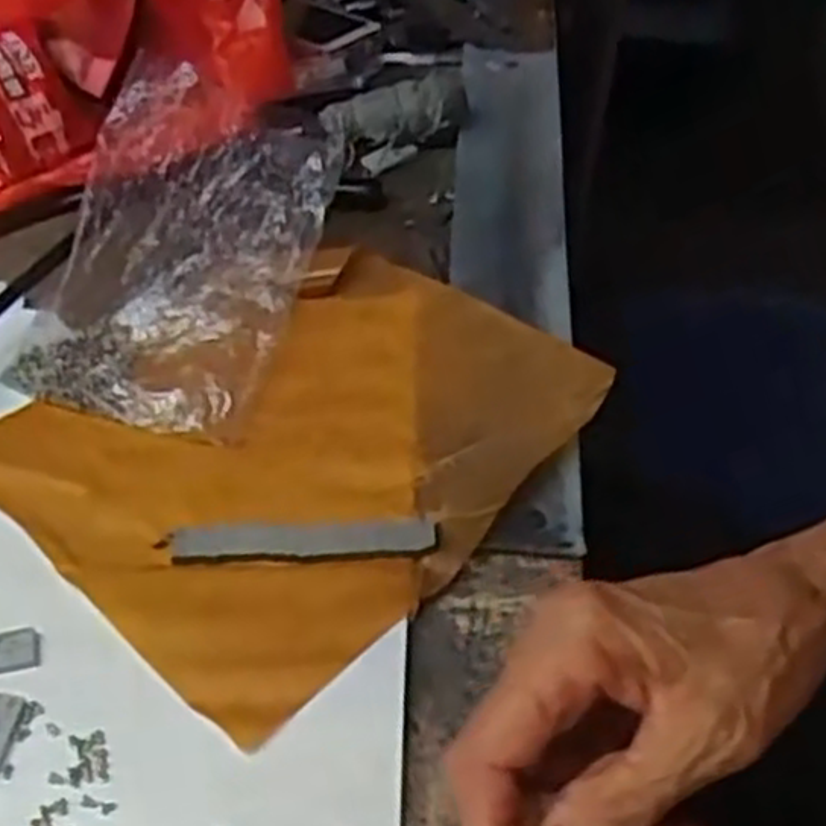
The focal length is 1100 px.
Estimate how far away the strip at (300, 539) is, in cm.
39.1
